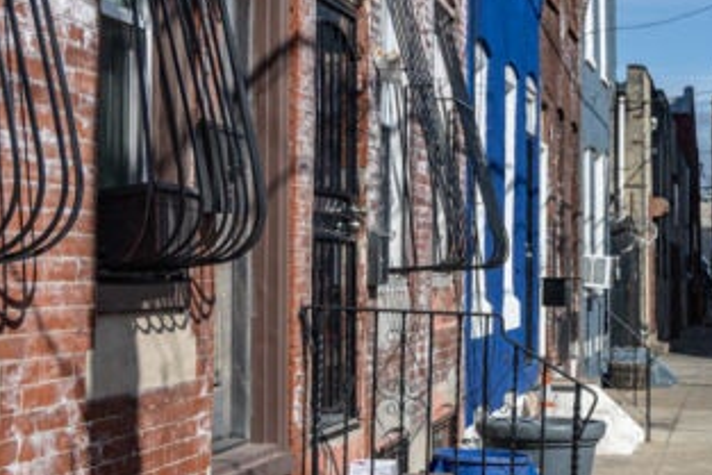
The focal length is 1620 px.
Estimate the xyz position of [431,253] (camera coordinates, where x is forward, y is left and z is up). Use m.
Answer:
(11.31, -0.53, -0.11)

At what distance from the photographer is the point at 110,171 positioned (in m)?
6.18

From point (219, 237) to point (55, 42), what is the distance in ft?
5.40

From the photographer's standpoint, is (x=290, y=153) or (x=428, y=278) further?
(x=428, y=278)

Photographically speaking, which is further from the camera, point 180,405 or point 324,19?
point 324,19

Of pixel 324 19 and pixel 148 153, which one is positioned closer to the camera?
pixel 148 153

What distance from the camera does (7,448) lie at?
495cm

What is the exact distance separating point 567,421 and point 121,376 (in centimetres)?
560

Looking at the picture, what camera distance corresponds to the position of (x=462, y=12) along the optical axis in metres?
12.9

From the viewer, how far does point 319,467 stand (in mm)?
8248

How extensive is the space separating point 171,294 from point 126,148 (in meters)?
0.59

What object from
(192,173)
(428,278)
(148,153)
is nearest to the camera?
(148,153)

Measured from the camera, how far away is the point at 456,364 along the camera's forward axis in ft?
40.6

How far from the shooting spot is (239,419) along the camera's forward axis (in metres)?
7.86

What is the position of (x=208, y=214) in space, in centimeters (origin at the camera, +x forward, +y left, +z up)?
(621, 56, 9)

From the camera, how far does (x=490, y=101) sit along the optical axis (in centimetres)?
1508

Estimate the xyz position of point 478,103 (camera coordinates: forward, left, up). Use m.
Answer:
(14.35, -1.09, 1.19)

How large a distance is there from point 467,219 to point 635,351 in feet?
34.1

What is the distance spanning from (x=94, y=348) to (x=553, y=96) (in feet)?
48.6

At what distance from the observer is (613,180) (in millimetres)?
30765

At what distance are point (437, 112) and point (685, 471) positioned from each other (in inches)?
203

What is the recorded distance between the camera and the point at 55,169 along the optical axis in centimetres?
534

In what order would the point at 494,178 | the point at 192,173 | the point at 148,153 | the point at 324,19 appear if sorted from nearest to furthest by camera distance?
the point at 148,153 → the point at 192,173 → the point at 324,19 → the point at 494,178
